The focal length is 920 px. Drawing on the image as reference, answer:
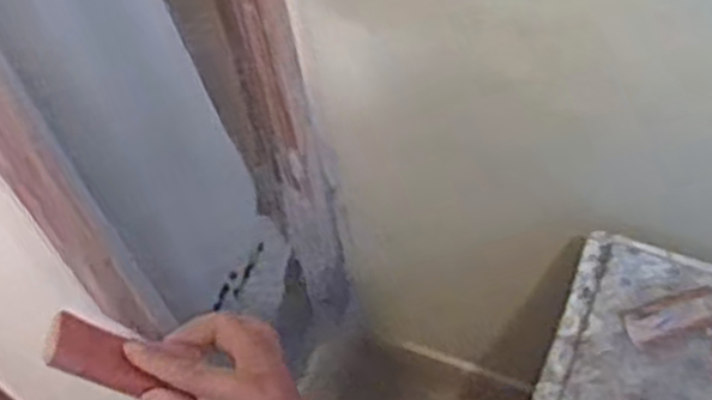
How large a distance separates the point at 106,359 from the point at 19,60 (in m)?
0.37

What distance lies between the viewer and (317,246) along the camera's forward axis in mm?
1461

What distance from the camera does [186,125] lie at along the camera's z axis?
105.3cm

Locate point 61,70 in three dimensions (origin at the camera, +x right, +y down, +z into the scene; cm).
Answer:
(-28.6, -12.6, 88.3)

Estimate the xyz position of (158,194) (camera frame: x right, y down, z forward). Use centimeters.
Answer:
(-23.8, -0.7, 110.1)

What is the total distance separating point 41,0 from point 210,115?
30.0 centimetres

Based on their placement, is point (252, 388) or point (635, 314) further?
point (635, 314)

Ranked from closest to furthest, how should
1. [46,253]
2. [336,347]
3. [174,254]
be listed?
[46,253], [174,254], [336,347]

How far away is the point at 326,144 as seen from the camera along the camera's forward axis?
1.29m

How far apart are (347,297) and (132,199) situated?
629 mm

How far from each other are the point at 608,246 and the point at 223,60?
1.635 ft

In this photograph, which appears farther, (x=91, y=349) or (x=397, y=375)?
(x=397, y=375)

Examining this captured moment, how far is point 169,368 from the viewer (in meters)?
0.60

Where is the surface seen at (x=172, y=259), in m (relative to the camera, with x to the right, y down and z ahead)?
(-0.237, 0.076, 1.176)

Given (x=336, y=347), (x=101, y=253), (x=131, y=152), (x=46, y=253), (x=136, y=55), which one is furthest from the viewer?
(x=336, y=347)

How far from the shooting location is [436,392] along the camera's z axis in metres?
1.75

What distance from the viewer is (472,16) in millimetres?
1047

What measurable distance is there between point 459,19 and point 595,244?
0.31m

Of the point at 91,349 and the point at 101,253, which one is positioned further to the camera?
the point at 101,253

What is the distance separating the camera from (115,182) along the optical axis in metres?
1.04

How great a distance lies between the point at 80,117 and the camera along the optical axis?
948 mm

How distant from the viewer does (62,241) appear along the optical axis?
74.0 cm

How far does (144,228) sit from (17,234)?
439mm
